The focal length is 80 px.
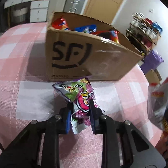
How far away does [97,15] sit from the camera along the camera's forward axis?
7.130ft

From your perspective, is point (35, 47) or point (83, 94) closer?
point (83, 94)

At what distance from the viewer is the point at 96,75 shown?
7.80 inches

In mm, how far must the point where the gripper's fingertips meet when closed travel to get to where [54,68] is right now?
80

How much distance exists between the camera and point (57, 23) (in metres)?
0.15

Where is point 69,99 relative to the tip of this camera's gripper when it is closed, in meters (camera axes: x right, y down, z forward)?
(-0.014, -0.010, -0.029)

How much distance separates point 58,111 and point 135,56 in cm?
21.7

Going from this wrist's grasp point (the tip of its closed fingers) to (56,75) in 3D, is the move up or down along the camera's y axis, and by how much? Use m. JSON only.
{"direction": "up", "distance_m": 0.047}

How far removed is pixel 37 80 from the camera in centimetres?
17.3

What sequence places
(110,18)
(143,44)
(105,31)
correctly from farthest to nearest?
(110,18) > (143,44) > (105,31)

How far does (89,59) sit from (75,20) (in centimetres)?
19.0

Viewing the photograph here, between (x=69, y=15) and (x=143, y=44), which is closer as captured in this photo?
(x=69, y=15)

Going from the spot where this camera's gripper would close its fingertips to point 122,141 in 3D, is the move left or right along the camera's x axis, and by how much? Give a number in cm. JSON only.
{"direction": "right", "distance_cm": 4.3}

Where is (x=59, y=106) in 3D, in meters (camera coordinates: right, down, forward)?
(-0.053, 0.050, 0.161)

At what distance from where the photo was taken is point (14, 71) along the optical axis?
6.19 inches

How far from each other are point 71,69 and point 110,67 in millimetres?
93

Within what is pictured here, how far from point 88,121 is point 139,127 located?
0.22 meters

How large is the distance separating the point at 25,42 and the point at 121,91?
0.41m

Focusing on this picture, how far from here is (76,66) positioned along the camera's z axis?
6.03 inches

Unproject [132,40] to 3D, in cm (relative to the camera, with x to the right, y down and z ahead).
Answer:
(137.6, -120.2, 171.2)

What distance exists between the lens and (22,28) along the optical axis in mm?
275

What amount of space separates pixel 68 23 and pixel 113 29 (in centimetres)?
18.1

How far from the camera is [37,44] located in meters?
0.24

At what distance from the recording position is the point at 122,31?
2180mm

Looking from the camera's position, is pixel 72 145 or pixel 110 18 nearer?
pixel 72 145

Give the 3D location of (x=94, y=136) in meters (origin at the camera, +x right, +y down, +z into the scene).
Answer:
(0.025, 0.118, 0.150)

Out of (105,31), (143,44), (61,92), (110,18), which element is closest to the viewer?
(61,92)
